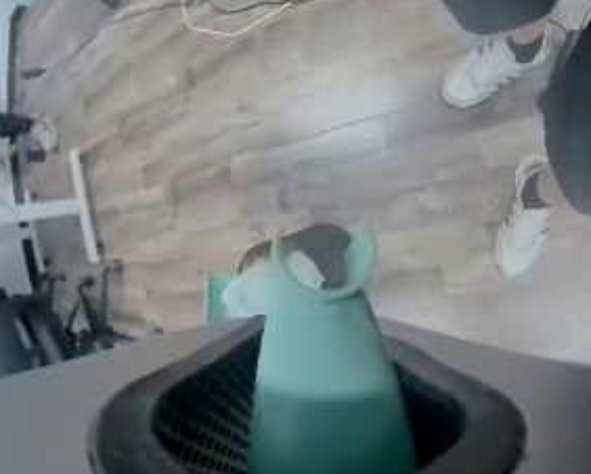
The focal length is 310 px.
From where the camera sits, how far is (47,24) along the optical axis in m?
1.551

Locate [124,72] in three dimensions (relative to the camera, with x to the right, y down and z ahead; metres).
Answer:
(-0.777, -0.703, 1.183)

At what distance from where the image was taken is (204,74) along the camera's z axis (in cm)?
97.3

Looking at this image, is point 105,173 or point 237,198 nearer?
point 237,198

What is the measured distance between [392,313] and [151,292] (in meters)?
1.024

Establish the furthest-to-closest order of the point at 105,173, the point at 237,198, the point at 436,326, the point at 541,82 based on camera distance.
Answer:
1. the point at 105,173
2. the point at 237,198
3. the point at 436,326
4. the point at 541,82

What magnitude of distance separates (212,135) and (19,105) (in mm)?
2223

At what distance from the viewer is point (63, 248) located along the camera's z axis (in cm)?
177.2

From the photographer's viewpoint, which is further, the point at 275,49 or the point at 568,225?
the point at 275,49

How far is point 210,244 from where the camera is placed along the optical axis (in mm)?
1122

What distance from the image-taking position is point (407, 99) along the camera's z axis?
0.712 m

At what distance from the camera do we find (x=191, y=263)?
119.2 centimetres

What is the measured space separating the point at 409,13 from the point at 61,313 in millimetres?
2601

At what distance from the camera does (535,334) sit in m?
0.714

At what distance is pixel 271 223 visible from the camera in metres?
0.981

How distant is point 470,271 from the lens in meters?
0.753

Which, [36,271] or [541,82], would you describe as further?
[36,271]

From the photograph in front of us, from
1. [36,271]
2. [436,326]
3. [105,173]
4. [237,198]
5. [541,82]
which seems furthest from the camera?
[36,271]

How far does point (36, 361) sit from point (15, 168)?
161.2 centimetres

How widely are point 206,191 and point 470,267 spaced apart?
85.2cm

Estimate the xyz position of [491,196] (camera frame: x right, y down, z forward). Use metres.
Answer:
(0.471, -0.082, 0.687)

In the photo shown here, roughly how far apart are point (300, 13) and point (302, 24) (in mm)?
37

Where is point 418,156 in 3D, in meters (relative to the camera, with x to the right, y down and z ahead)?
(0.308, -0.193, 0.739)
